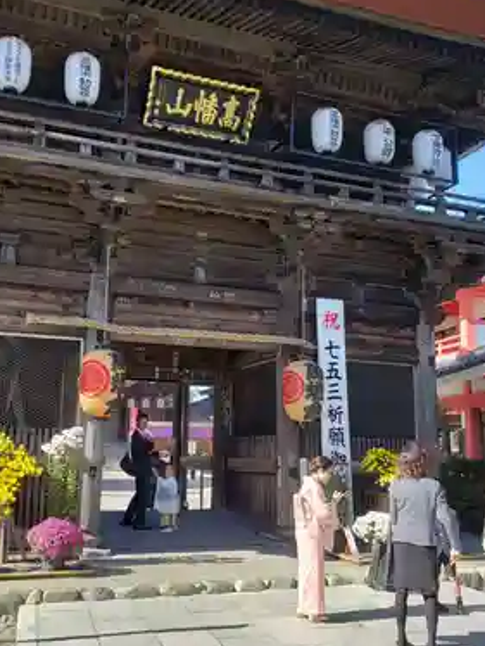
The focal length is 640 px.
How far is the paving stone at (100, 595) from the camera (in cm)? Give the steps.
Endpoints: (82, 595), (114, 593)
Actual span ~ 35.2 cm
Span in pixels = sqrt((114 - 82)**2 + (595 - 593)**2) = 32 px
Depth = focal length * actual span / span in pixels = 640 * 35.2 / 32 = 704.0 cm
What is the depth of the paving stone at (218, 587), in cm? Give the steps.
Endpoints: (205, 587), (234, 586)
Actual span ~ 34.4 cm
Span in pixels = sqrt((234 - 205)**2 + (587 - 586)**2) = 29 px
Depth = focal length * actual span / span in pixels = 640 * 34.4 / 29 = 759.2 cm
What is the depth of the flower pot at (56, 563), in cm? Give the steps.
Endpoints: (42, 561), (66, 559)
Actual span ~ 28.6 cm
Span in pixels = sqrt((66 - 42)**2 + (561 - 559)**2) = 24 px
Depth = focal length * actual span / span in pixels = 640 * 28.6 / 24 = 762.7 cm
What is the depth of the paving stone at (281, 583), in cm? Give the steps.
Endpoints: (269, 582), (297, 582)
Actual span ~ 33.3 cm
Span in pixels = 297 - 269 = 28 px
Depth = focal length * actual span / span in pixels = 640 * 33.3 / 28 = 761.1 cm
